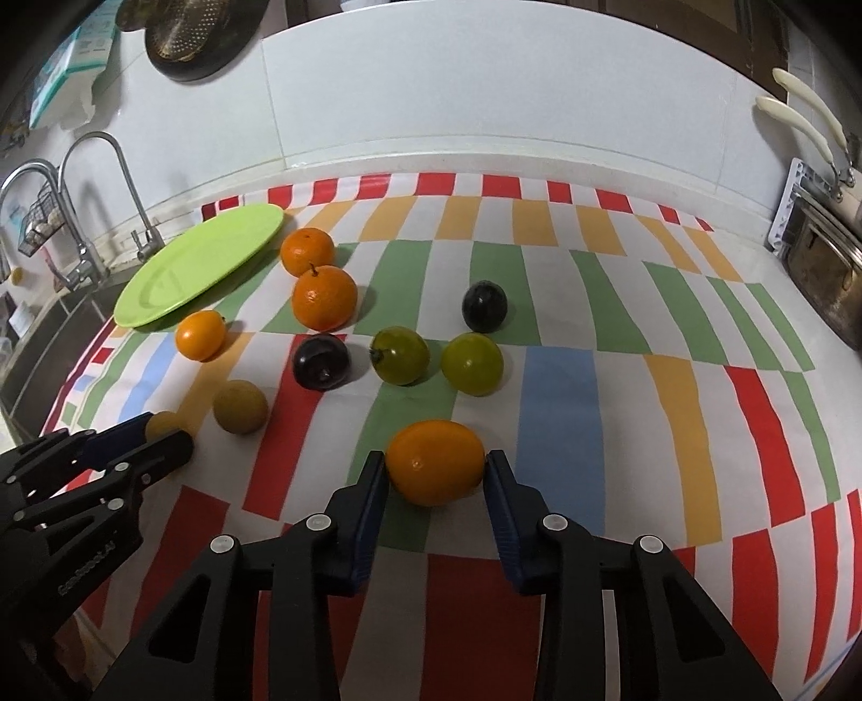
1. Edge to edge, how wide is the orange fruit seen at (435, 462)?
3.4 cm
